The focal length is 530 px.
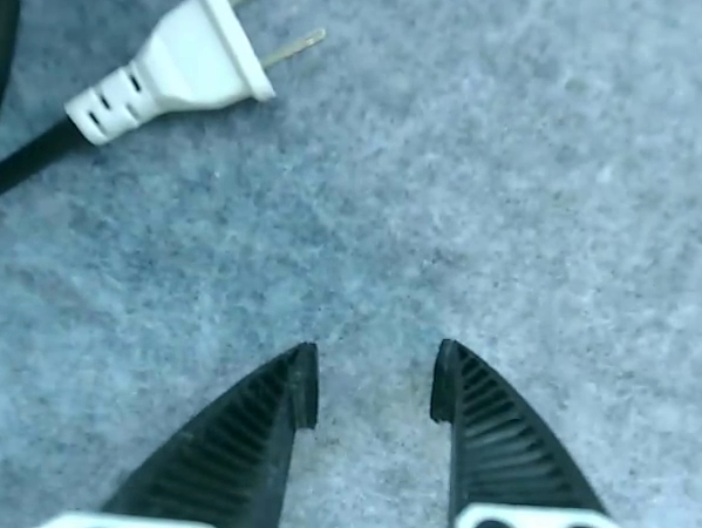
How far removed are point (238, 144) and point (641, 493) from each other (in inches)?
5.10

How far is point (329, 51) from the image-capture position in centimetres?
11.3

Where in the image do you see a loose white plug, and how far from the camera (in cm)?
(179, 65), 10.2 cm

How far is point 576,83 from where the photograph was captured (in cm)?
11.5

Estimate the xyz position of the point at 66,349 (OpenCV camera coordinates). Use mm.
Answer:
(-63, 19, 119)

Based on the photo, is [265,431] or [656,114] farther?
[656,114]

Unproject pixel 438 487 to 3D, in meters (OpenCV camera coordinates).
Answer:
(0.021, 0.055, 0.129)

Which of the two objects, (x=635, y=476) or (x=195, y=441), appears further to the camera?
(x=635, y=476)

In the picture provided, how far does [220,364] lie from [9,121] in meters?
0.068

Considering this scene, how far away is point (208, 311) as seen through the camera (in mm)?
120

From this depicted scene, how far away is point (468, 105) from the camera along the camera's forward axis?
0.115 metres

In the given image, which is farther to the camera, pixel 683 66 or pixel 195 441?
pixel 683 66

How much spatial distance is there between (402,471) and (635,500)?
60 mm

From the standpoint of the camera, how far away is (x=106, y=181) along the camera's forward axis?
0.376 feet

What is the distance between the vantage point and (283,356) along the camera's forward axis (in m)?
0.116

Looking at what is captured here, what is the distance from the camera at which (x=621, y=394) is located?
12.8 centimetres

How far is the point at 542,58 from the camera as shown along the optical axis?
114 mm

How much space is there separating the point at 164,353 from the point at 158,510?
48 mm
